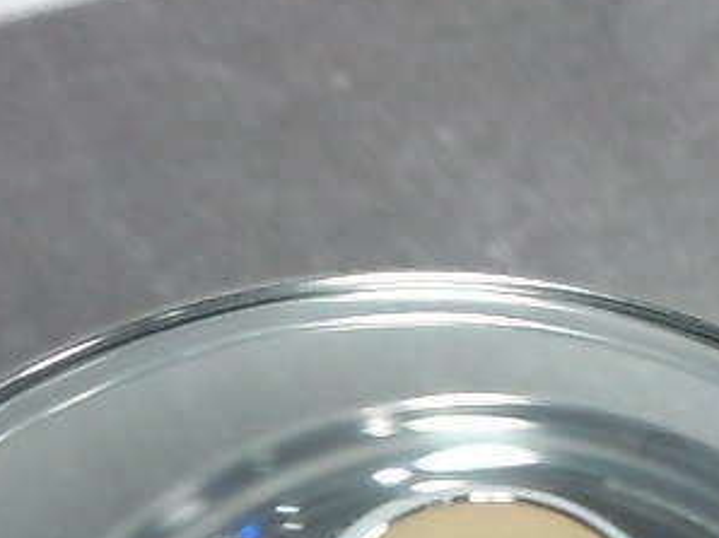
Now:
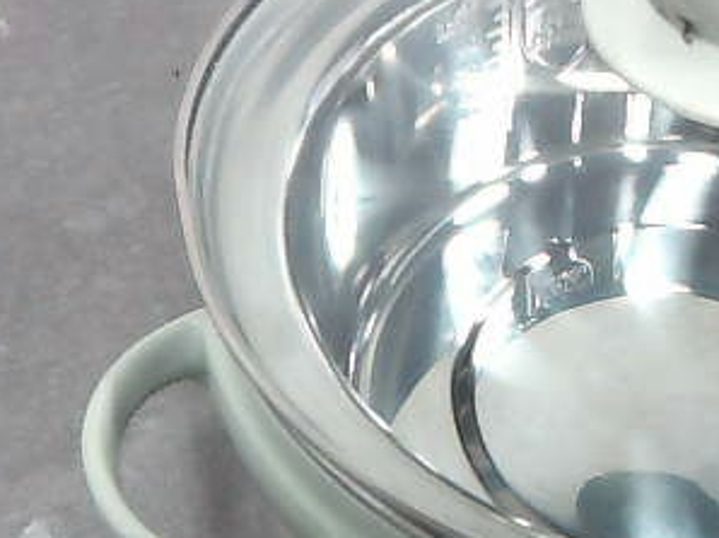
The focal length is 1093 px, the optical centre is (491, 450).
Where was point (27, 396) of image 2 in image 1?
out of view
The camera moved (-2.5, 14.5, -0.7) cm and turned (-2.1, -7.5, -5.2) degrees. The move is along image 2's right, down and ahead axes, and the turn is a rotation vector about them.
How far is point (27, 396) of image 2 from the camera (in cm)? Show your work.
In image 1: out of view, so can't triangulate
Depth by eye ≈ 38.6 cm
